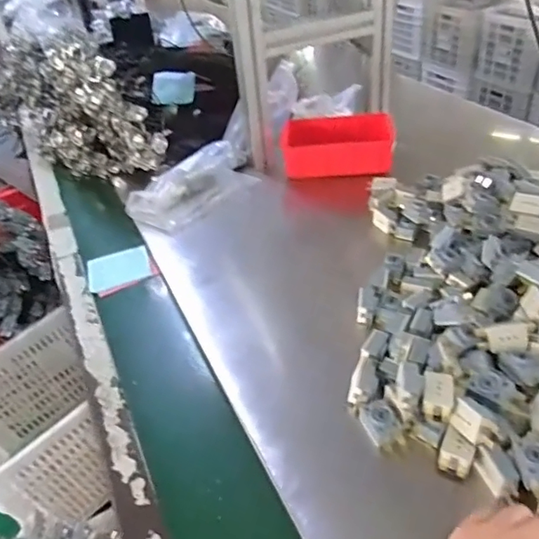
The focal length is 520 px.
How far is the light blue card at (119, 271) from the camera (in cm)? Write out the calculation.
Edge pixels: (87, 280), (149, 261)
Actual span ~ 9.8 cm
Apparent span = sqrt((149 - 87)**2 + (280 - 261)**2) = 65 px
Distance from the camera = focal length * actual span / apparent span = 520 * 9.8 / 65 = 78.4 cm
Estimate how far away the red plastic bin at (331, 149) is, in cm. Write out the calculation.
Edge pixels: (280, 146), (395, 139)
Actual span ~ 20.8 cm
Apparent span = sqrt((395 - 280)**2 + (146 - 139)**2) = 115 px
Distance from the camera = focal length * actual span / apparent span = 520 * 20.8 / 115 = 94.1 cm
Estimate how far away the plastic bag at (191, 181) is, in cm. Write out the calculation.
Edge pixels: (129, 217), (236, 152)
Actual span ~ 21.7 cm
Apparent span = sqrt((236 - 129)**2 + (217 - 152)**2) = 125 px
Distance from the camera = focal length * actual span / apparent span = 520 * 21.7 / 125 = 90.3 cm
